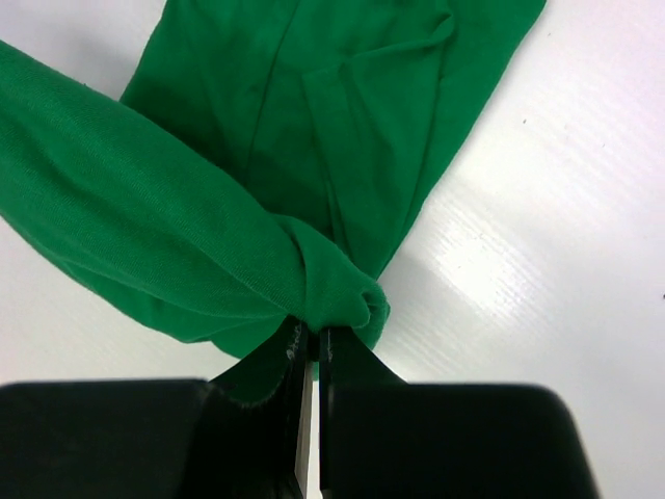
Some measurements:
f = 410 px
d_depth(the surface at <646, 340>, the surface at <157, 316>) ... 29 mm
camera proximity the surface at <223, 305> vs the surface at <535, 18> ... the surface at <223, 305>
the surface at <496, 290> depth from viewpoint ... 223 mm
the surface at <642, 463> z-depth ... 226 mm
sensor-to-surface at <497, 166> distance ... 214 mm
